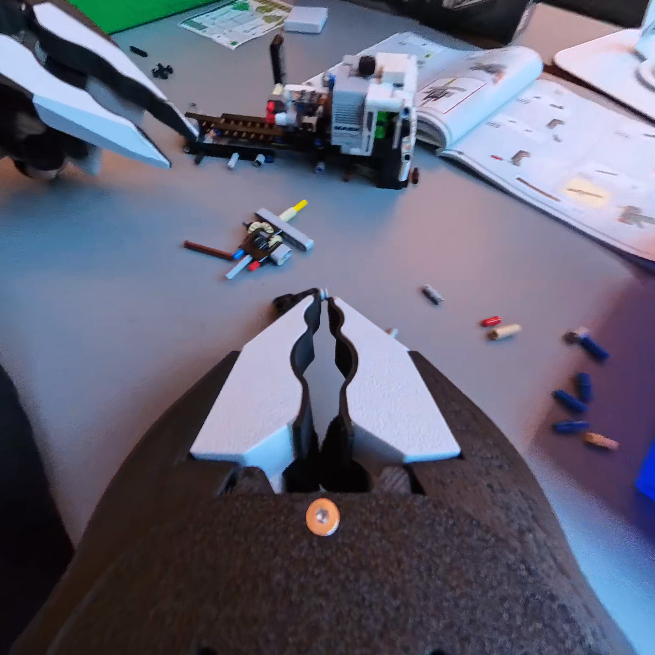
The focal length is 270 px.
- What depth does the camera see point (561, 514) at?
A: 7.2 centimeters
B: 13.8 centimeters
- B
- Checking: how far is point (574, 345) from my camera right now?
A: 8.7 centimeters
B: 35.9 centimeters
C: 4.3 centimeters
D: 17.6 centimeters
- D
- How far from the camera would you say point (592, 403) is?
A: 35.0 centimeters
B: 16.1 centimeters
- B
